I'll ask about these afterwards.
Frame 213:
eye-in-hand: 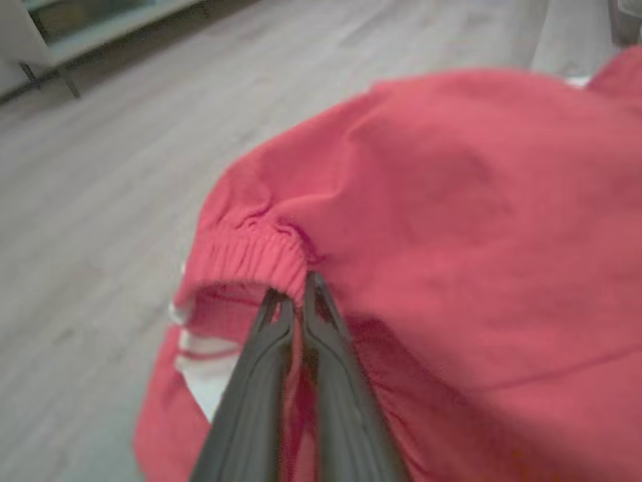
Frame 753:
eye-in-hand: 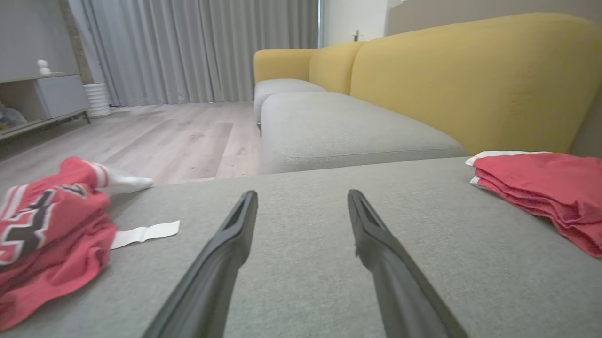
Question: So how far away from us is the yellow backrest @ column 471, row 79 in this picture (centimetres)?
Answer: 67.1

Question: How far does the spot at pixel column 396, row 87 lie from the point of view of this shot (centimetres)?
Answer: 105.0

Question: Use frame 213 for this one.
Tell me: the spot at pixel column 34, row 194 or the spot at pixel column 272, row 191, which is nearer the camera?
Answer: spot at pixel column 272, row 191

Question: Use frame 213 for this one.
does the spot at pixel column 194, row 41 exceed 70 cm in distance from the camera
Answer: yes

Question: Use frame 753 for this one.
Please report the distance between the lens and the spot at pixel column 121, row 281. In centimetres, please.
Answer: 18.8

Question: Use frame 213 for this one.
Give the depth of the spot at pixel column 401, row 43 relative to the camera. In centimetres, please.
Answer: 136.4

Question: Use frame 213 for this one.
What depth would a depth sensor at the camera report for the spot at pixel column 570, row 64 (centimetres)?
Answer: 115.4

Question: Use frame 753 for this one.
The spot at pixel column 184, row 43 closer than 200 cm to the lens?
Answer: no

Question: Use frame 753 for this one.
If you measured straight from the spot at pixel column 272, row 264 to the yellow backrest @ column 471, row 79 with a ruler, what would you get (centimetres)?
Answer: 80.3

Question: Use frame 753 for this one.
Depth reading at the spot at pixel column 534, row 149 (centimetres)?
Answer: 61.3

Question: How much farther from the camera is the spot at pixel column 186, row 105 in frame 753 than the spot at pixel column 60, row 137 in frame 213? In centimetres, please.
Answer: 213.0

